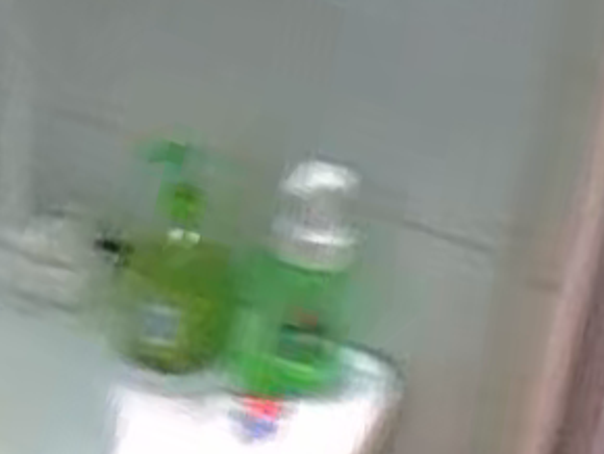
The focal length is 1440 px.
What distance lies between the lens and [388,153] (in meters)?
1.331

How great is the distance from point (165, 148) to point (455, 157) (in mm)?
344

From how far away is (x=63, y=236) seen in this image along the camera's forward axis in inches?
43.51

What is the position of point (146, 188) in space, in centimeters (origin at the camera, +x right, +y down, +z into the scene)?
(-11.3, -2.8, 105.4)

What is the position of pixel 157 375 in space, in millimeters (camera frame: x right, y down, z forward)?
(-105, 109, 1053)

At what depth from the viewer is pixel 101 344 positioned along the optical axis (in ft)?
3.549

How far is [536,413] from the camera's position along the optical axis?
1.172m

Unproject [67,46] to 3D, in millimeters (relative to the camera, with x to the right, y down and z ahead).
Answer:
(-169, -130, 1046)

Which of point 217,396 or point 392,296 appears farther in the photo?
point 392,296

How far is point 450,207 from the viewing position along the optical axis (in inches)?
51.84

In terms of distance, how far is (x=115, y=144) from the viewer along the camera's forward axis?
1070 mm

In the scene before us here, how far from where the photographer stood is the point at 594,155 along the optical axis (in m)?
1.189

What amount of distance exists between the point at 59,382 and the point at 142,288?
9.7cm

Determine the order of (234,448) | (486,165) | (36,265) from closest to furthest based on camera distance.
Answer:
(234,448) → (36,265) → (486,165)

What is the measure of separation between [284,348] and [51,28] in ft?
0.942

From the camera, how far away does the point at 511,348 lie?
1157 millimetres

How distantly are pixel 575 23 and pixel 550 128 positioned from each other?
0.127 m

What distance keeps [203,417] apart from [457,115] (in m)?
0.390

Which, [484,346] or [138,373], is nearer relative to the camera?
[138,373]

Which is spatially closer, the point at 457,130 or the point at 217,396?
the point at 217,396

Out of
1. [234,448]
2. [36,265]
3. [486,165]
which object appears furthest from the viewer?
[486,165]

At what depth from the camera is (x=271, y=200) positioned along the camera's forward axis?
0.986 m

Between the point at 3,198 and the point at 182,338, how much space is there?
0.647ft
